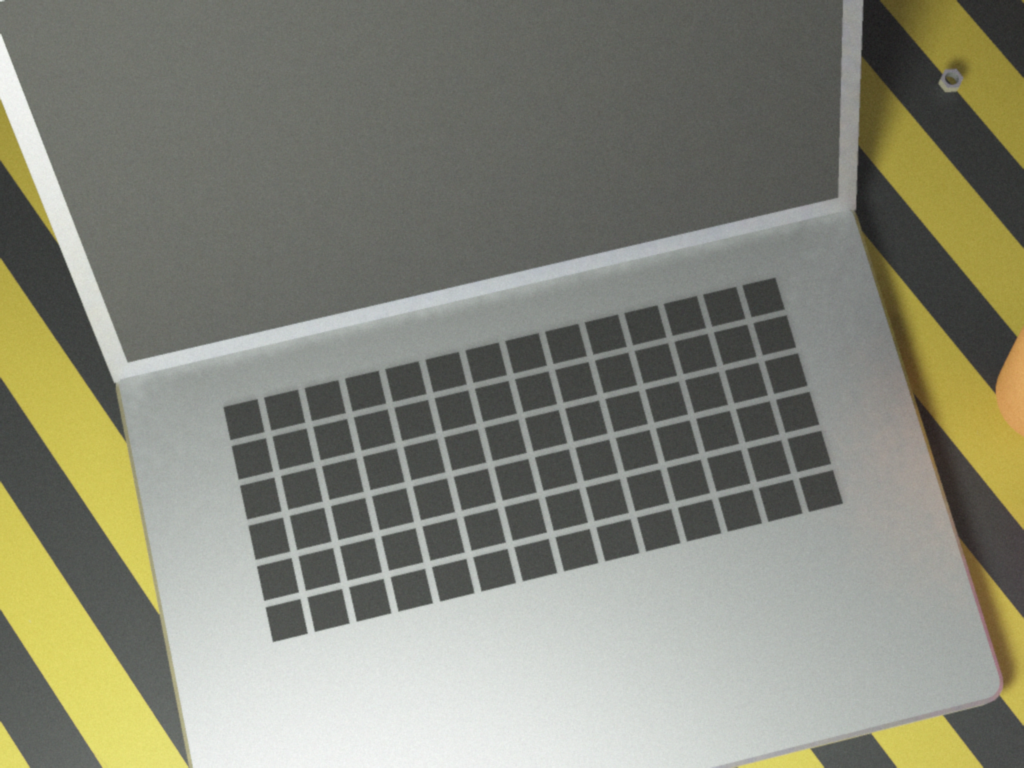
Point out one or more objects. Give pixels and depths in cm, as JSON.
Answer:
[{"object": "laptop", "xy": [501, 376], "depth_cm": 85.6}]

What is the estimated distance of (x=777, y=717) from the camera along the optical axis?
32.05 inches

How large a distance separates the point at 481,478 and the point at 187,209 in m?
0.178

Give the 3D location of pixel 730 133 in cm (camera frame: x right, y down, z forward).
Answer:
(9.7, -11.2, 82.8)

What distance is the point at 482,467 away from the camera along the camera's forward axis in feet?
2.772

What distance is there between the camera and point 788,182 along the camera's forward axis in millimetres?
857

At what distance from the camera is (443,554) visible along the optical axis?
833mm

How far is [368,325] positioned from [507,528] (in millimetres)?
116

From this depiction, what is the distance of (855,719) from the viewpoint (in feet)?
2.670

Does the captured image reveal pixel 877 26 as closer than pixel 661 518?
No

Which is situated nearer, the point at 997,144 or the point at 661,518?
the point at 661,518

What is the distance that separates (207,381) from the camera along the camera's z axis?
85.6 cm

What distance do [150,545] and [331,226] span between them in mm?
165

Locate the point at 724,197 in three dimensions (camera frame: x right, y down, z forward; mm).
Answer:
(98, -86, 855)

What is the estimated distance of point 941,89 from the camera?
2.980 ft

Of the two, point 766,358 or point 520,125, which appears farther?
point 766,358

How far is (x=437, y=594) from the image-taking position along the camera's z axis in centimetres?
82.9
